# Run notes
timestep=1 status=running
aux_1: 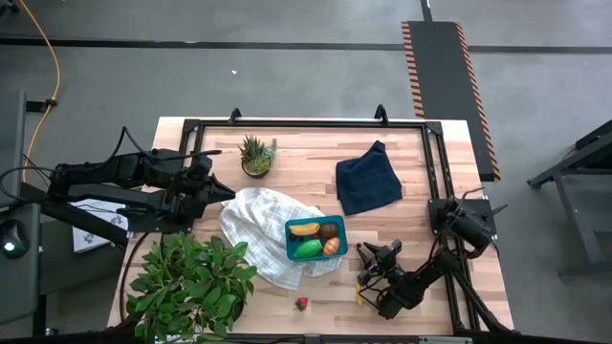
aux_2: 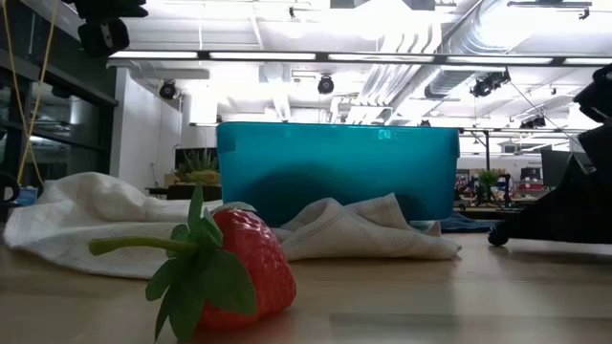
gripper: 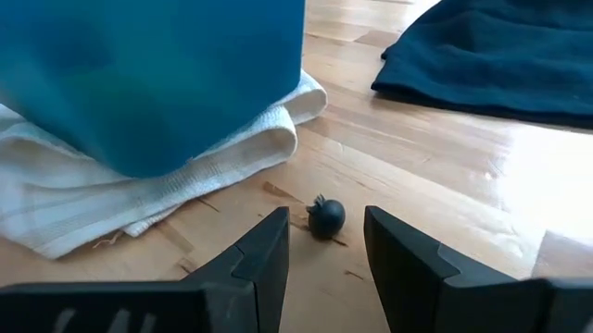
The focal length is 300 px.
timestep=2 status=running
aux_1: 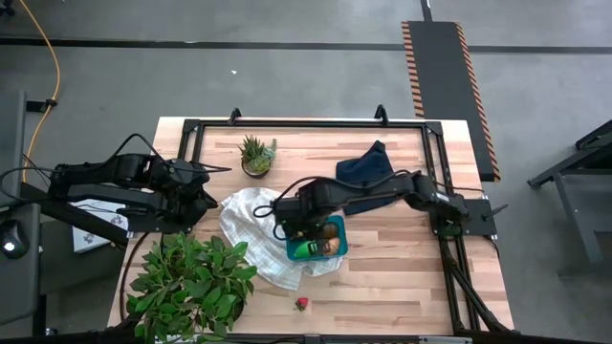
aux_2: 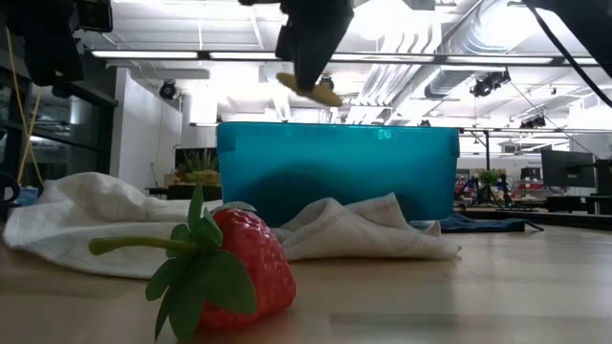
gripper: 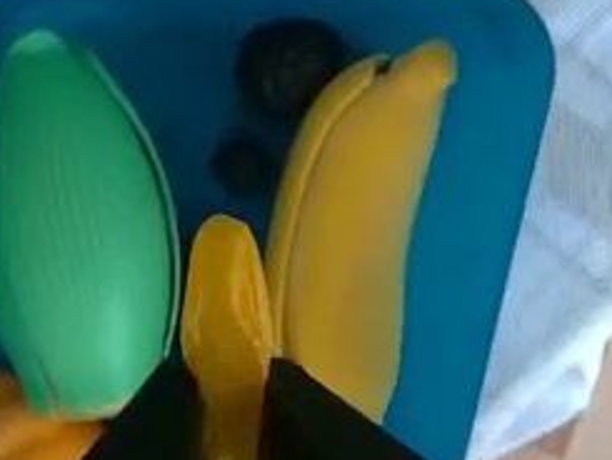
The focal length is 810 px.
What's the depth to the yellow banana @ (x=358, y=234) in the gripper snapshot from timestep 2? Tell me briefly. It's about 0.194 m away.
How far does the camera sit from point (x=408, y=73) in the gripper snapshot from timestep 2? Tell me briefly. It's roughly 0.186 m from the lens.
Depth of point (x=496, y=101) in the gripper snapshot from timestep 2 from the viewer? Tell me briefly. Maybe 0.176 m.
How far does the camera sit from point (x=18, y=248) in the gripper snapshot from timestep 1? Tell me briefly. It's 0.126 m away.
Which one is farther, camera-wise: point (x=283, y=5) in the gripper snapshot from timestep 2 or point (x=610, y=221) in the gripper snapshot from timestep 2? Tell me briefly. Farther: point (x=610, y=221) in the gripper snapshot from timestep 2
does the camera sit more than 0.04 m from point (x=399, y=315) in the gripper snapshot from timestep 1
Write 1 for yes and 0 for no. 1
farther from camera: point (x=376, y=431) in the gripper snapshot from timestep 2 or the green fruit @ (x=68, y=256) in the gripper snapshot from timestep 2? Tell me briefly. The green fruit @ (x=68, y=256) in the gripper snapshot from timestep 2, it's more distant.
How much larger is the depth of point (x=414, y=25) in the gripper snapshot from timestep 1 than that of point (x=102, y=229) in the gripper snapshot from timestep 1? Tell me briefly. 0.150 m, approximately.
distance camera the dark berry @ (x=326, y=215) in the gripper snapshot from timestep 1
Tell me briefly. Around 0.115 m.
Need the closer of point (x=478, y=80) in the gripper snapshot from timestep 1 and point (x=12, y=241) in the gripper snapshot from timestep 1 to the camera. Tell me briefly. Going with point (x=12, y=241) in the gripper snapshot from timestep 1.
